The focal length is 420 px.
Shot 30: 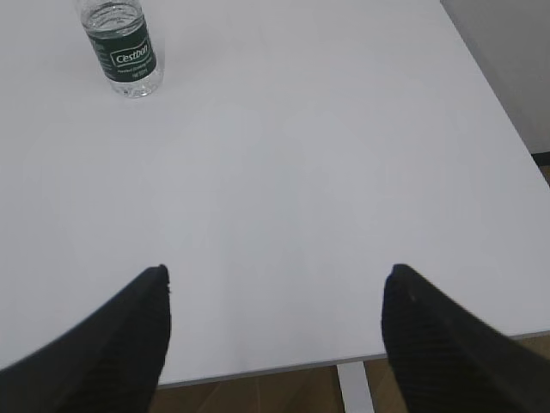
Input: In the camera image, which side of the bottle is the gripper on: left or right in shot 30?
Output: right
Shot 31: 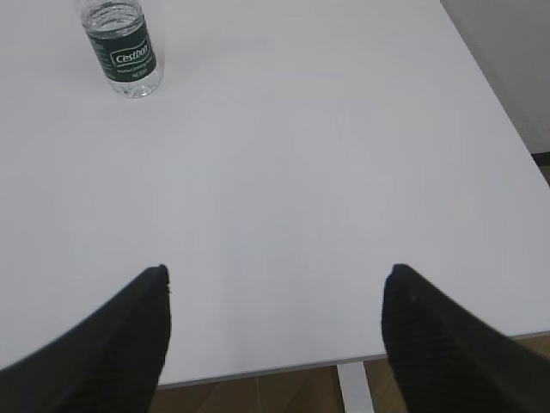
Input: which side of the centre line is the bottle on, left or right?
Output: left
